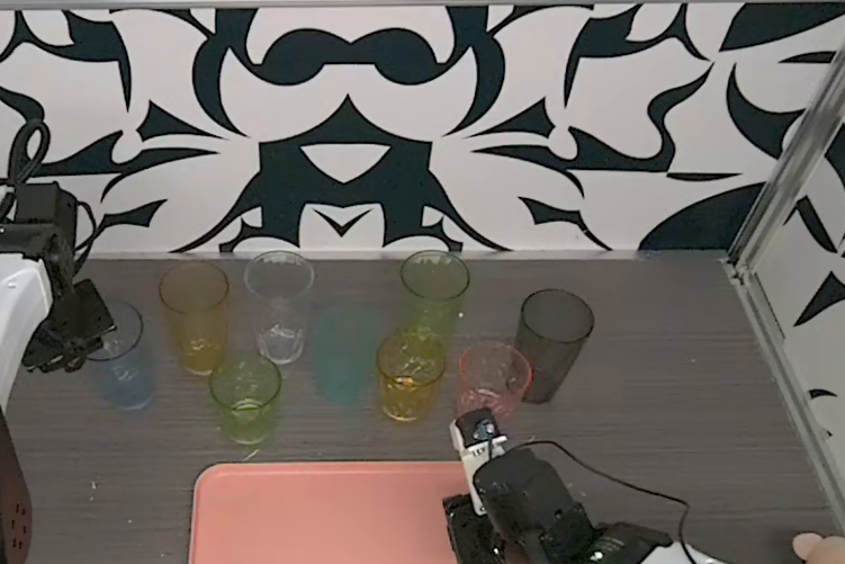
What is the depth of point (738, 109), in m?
1.109
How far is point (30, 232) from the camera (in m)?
0.725
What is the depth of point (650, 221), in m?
1.242
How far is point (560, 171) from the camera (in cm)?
119.2
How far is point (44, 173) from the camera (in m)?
1.201
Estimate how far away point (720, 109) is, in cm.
111.7
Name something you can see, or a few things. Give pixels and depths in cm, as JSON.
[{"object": "orange translucent glass", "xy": [196, 291], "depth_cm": 101.6}, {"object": "clear glass", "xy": [279, 282], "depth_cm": 103.8}, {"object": "pink glass", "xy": [496, 376], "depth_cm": 105.0}, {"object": "short green glass", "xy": [245, 391], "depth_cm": 106.7}, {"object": "tall green glass", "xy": [436, 280], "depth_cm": 104.3}, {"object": "yellow glass", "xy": [412, 368], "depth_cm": 107.8}]
